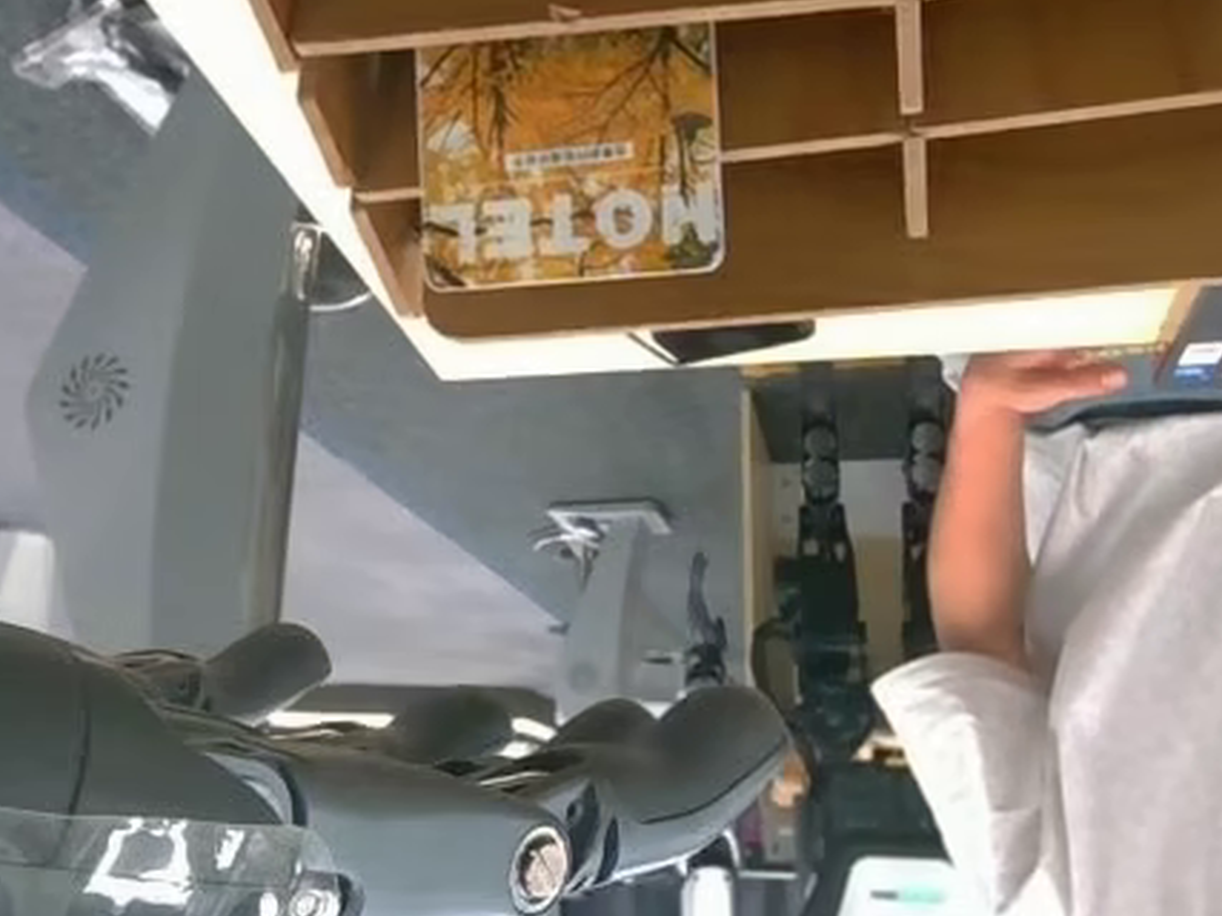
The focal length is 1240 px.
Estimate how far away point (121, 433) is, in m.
1.417
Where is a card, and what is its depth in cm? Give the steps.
Position in the image: (568, 124)
Edges: (420, 168), (720, 147)
Apparent size = sqrt((720 - 420)^2 + (168 - 147)^2) = 301 px
Physical size: about 5.4 cm
Distance from the camera = focal length * physical size / apparent size = 1240 * 5.4 / 301 = 22.2 cm
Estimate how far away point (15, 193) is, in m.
1.943
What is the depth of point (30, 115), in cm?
174.8
